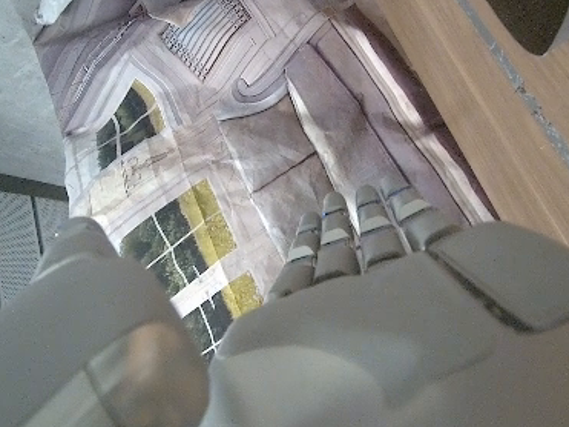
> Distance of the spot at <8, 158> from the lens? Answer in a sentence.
The z-distance from the camera to the spot at <8, 158> is 1.41m.
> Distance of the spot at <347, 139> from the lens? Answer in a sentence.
The z-distance from the camera to the spot at <347, 139> is 0.65m.
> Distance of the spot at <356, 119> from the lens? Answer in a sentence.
The z-distance from the camera to the spot at <356, 119> is 0.66m.
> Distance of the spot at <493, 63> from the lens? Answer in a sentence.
The z-distance from the camera to the spot at <493, 63> is 0.33m.
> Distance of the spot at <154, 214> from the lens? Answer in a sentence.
The z-distance from the camera to the spot at <154, 214> is 0.69m.
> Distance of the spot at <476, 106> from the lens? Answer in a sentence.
The z-distance from the camera to the spot at <476, 106> is 0.41m.
